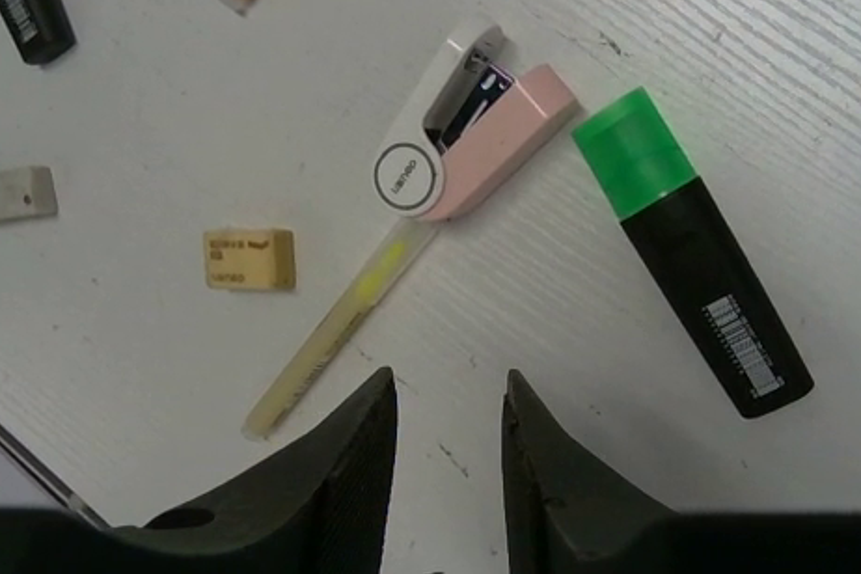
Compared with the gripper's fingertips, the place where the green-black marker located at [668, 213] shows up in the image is higher.
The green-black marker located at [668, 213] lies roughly 0.10 meters from the fingertips.
